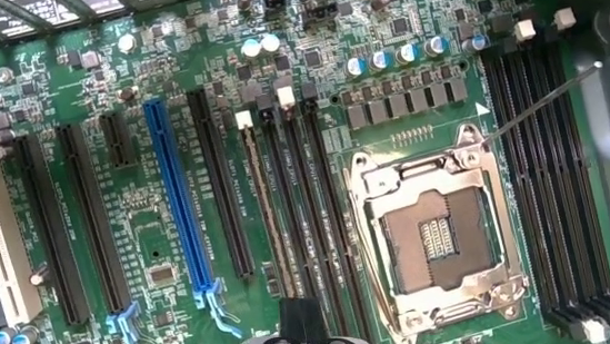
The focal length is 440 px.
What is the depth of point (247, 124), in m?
0.19
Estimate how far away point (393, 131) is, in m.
0.22
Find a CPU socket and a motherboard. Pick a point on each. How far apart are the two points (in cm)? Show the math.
CPU socket: at (440, 252), depth ≈ 21.9 cm
Motherboard: at (151, 175), depth ≈ 21.0 cm
Difference in the image plane ≈ 14.8 cm
Depth difference = 21.9 - 21.0 = 0.9 cm
Straight-line distance = √(difference in the image plane² + depth difference²) = √(14.8² + 0.9²) = 14.8 cm
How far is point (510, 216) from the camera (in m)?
0.22
